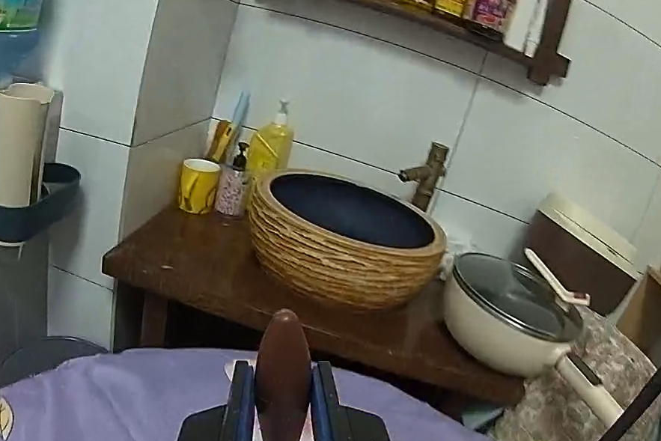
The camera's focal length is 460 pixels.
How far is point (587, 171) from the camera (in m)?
0.968
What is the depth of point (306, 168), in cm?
111.2
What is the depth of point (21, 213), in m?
0.602
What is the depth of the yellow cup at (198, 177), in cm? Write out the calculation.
Actual span ≈ 12.3 cm
Edges: (192, 213), (202, 158)
Span in the image = √((202 − 192)² + (213 − 158)²) = 56 px
Distance = focal length × actual span / span in the image = 460 × 12.3 / 56 = 101.0 cm
